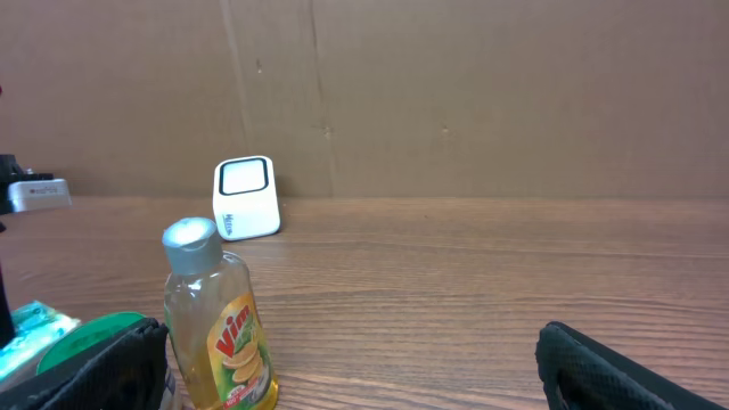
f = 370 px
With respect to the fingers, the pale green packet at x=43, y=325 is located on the left.
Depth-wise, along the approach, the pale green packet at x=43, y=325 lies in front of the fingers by 0.145m.
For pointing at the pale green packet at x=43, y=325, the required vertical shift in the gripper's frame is down.
